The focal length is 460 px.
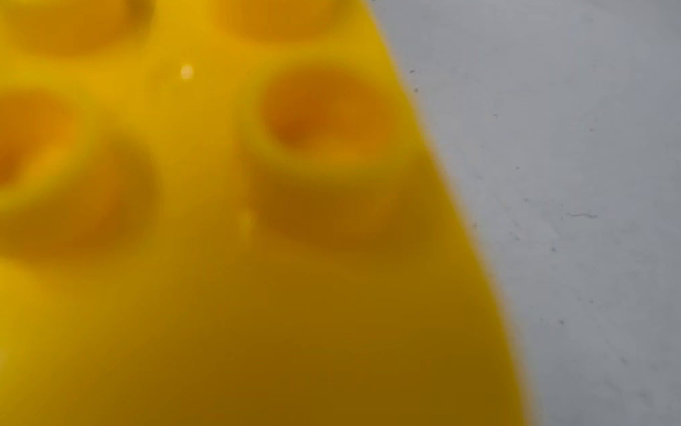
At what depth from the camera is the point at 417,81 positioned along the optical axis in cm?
19.3

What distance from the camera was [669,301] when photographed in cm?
15.5

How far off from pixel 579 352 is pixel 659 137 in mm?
93

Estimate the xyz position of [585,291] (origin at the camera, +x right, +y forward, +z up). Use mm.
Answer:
(63, 151, -20)

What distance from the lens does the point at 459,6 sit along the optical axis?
8.98 inches

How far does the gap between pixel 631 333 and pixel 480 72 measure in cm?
10.0

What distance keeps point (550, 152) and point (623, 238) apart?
1.32 inches

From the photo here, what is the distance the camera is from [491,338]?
136mm

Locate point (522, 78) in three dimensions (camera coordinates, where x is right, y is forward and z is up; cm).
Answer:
(6.5, 20.4, 4.8)

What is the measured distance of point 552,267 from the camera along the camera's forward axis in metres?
0.153

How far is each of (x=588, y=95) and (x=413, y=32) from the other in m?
0.067

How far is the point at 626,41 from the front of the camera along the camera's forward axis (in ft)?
0.749

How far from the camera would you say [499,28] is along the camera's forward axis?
0.730 ft

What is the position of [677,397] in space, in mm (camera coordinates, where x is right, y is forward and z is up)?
(77, 138, -41)

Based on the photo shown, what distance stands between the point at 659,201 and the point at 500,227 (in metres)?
0.053

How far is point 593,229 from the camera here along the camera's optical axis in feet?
0.541

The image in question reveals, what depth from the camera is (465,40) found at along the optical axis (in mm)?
214
